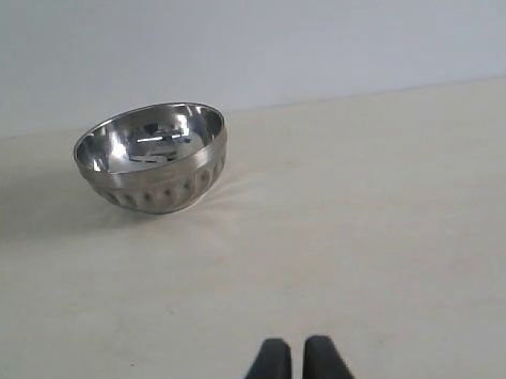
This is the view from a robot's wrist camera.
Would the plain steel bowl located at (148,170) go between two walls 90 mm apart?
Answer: No
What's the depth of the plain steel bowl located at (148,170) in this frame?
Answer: The plain steel bowl located at (148,170) is at a depth of 422 mm.
